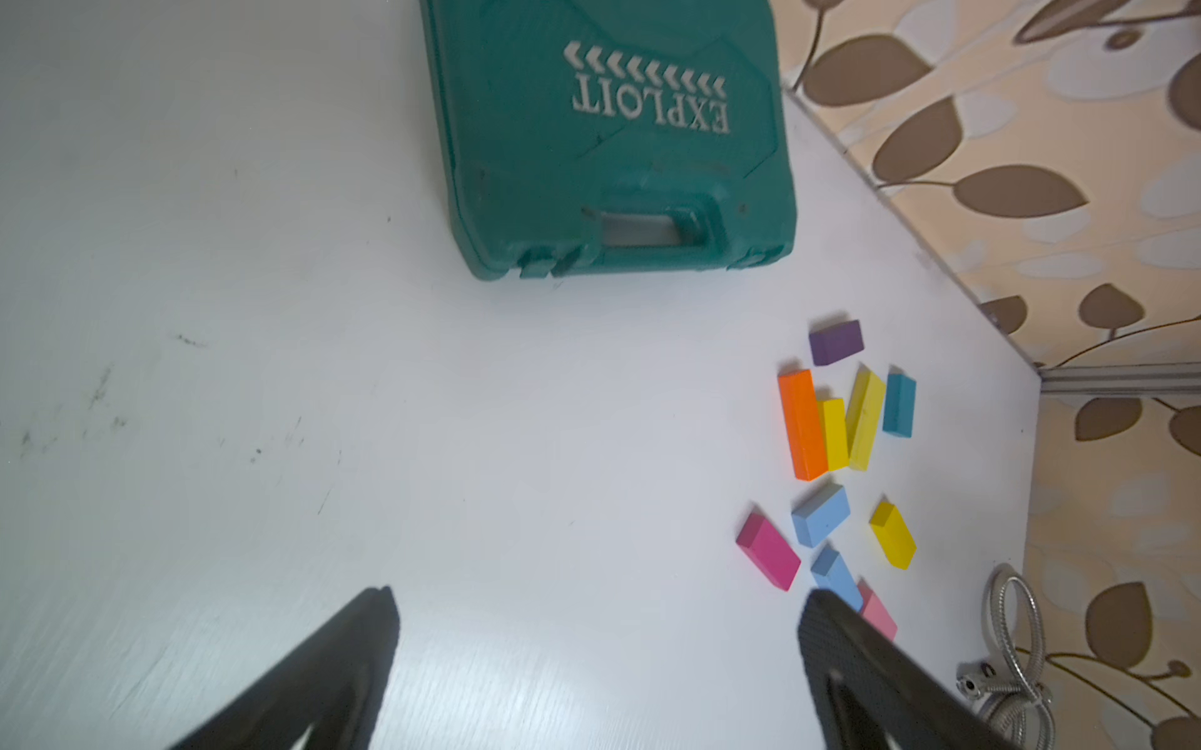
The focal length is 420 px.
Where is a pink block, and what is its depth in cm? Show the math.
Pixel: (760, 540)
Edge pixels: (745, 523), (794, 579)
Size in pixels = √((794 − 745)² + (579 − 523)²) = 74 px
True size ≈ 6.4 cm
Distance = focal length × true size / size in pixels = 420 × 6.4 / 74 = 36.3 cm
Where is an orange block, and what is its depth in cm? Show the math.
Pixel: (802, 420)
Edge pixels: (794, 372), (813, 479)
Size in pixels = √((813 − 794)² + (479 − 372)²) = 109 px
True size ≈ 9.0 cm
Distance = focal length × true size / size in pixels = 420 × 9.0 / 109 = 34.7 cm
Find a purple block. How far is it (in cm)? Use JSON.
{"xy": [836, 342], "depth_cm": 39.2}
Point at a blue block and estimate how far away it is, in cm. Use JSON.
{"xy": [823, 511], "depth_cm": 37.2}
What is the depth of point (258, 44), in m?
0.208
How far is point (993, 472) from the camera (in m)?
0.562
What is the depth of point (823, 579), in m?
0.379
